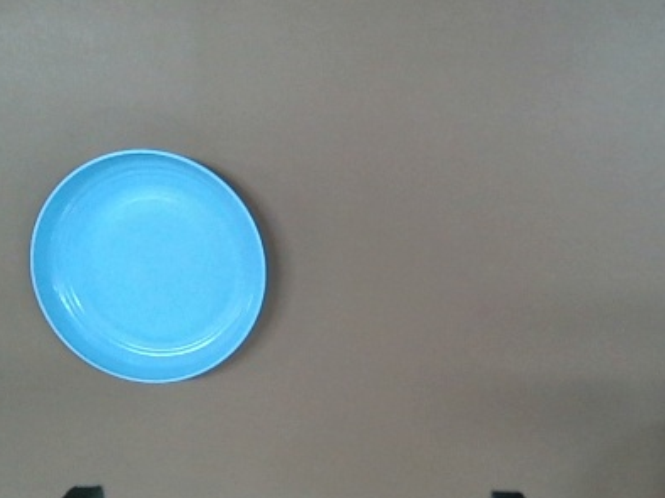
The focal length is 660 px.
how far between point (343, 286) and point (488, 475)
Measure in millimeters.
223 millimetres
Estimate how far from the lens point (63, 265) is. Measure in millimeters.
563 millimetres
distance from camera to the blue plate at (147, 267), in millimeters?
565 millimetres
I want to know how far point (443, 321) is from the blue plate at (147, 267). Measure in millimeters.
260 millimetres
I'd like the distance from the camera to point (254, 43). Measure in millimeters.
536 millimetres
